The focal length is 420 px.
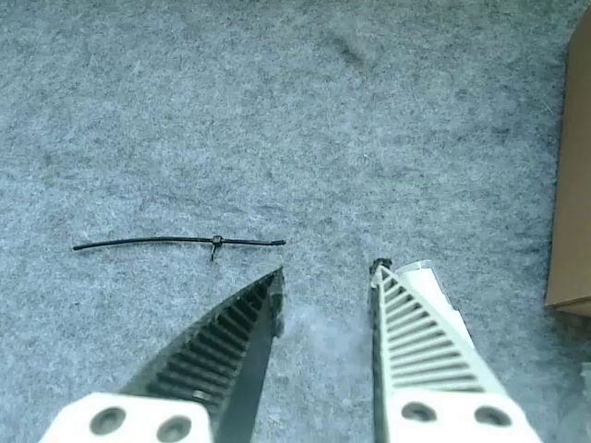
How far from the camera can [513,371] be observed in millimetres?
179

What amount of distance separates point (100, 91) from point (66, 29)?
0.058m

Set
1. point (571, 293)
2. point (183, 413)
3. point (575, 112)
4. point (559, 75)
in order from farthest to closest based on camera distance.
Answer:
point (559, 75) > point (575, 112) > point (571, 293) > point (183, 413)

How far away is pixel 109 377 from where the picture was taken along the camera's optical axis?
0.644 feet

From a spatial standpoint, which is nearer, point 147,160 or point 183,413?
point 183,413

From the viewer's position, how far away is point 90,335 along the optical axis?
0.203 m

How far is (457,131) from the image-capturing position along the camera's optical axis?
21.6 cm

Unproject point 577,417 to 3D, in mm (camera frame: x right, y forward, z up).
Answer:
(117, 171, -81)

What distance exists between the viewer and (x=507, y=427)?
7.1cm

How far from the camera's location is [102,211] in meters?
0.224

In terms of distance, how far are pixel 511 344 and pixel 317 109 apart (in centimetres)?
14.9

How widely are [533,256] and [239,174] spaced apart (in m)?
0.148

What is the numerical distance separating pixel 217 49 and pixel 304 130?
0.077 metres

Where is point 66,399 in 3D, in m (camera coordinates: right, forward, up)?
(-0.107, 0.195, -0.083)

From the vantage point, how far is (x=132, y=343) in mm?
200

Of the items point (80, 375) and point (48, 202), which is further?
point (48, 202)

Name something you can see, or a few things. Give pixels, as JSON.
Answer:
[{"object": "thin black cable tie", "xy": [217, 241]}]

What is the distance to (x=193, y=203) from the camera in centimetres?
21.9
